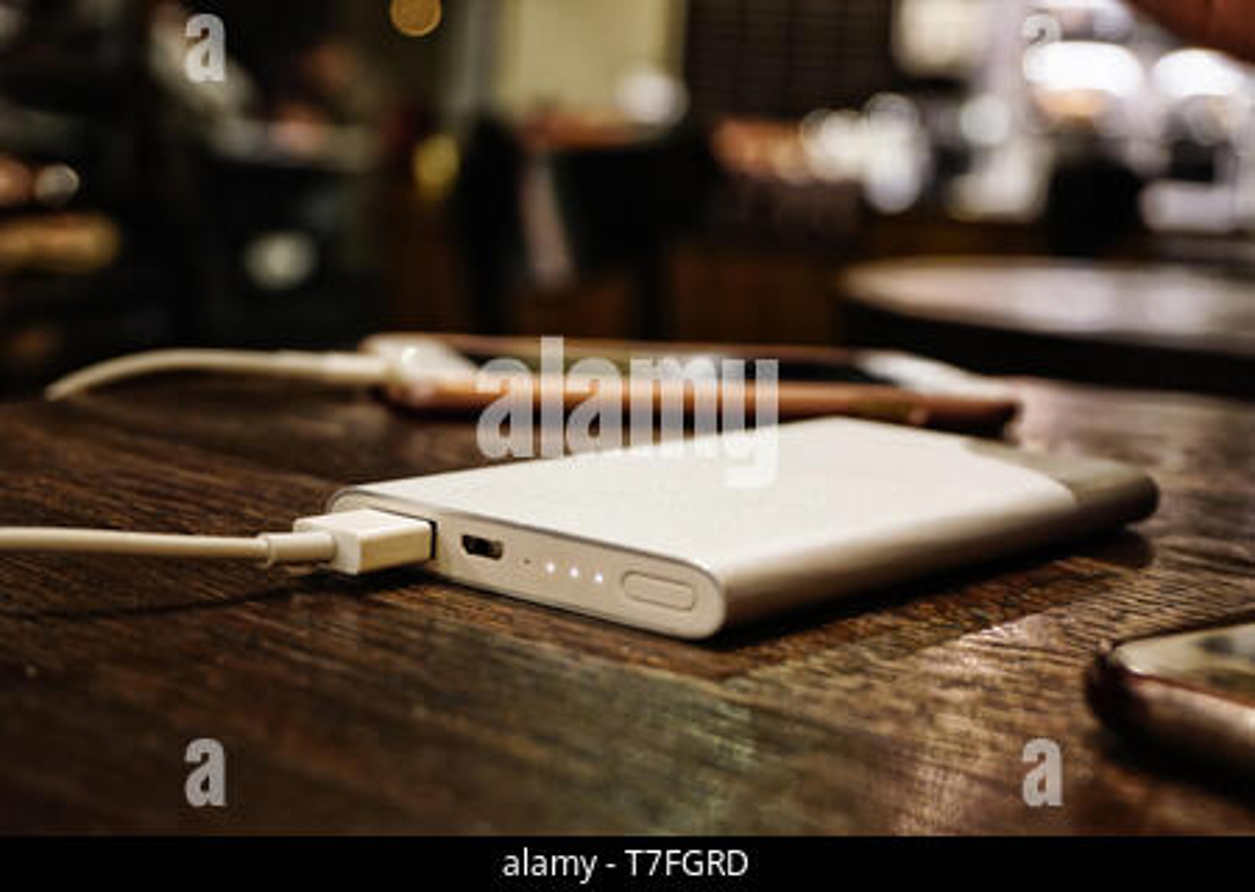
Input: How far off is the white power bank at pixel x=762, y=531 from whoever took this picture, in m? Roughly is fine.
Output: 0.31
